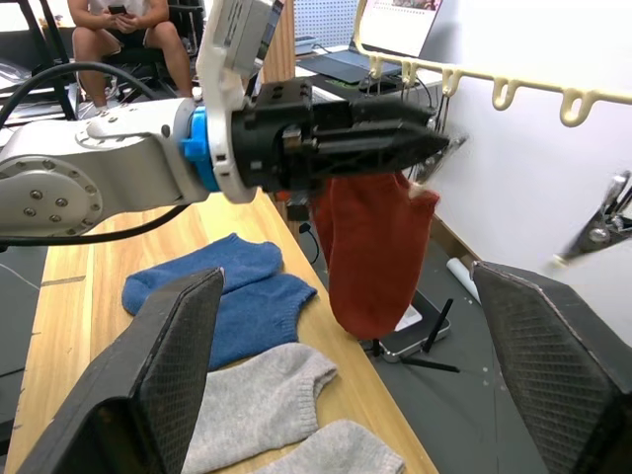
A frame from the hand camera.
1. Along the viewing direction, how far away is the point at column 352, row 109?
22.0 centimeters.
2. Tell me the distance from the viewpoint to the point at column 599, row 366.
6.1 centimeters.
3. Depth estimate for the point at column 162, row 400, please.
6.6 centimeters.
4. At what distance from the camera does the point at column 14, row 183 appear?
19.8 centimeters.
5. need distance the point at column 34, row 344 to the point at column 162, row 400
40.4 centimeters.
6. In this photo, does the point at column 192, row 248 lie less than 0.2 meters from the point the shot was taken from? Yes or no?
No.
